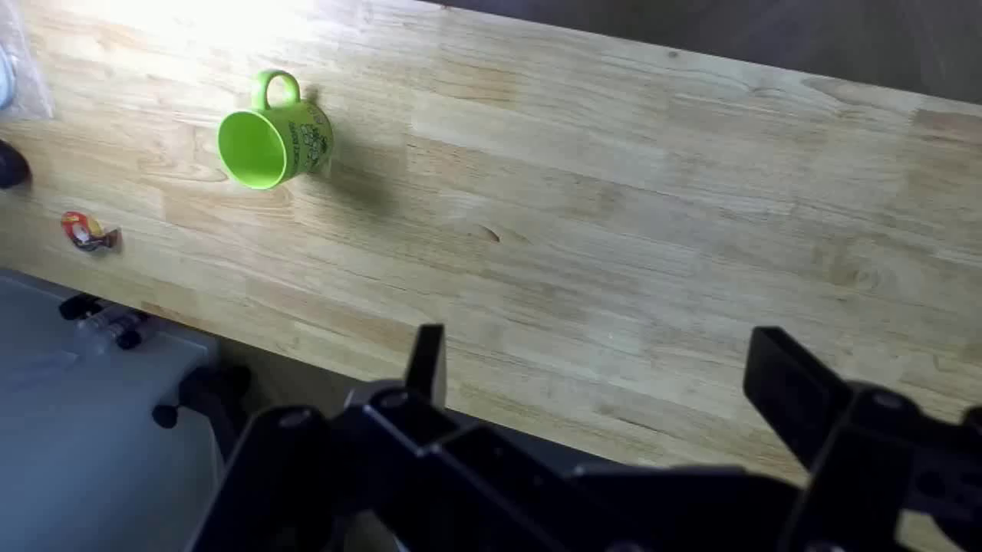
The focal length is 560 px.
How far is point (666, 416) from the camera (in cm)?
71.1
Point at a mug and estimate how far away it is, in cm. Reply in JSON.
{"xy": [285, 146], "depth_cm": 58.1}
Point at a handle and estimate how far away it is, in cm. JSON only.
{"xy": [261, 104], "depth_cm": 58.6}
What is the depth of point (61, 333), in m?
1.73
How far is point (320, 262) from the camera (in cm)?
75.5
